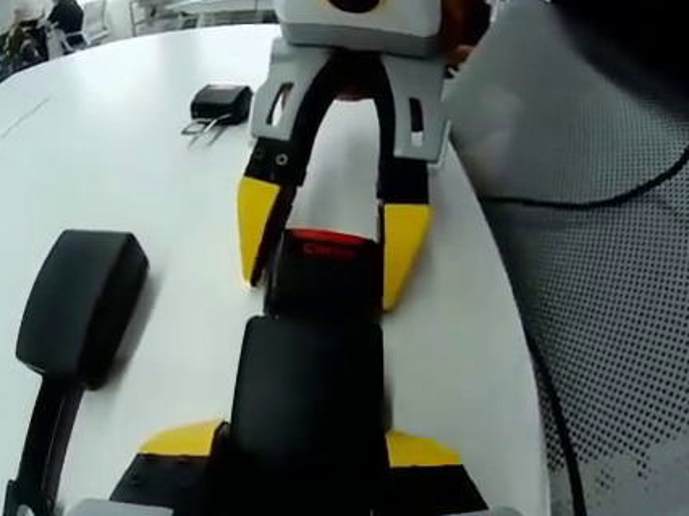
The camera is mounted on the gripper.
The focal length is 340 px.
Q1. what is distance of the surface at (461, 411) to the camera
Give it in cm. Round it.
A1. About 13 cm.

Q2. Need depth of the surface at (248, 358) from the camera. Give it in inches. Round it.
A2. Estimated at 4 in.

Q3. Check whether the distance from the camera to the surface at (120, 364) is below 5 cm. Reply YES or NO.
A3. NO.

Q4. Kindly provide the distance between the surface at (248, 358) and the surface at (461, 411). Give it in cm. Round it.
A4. Just about 9 cm.

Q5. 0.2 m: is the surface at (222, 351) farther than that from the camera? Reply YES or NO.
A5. NO.

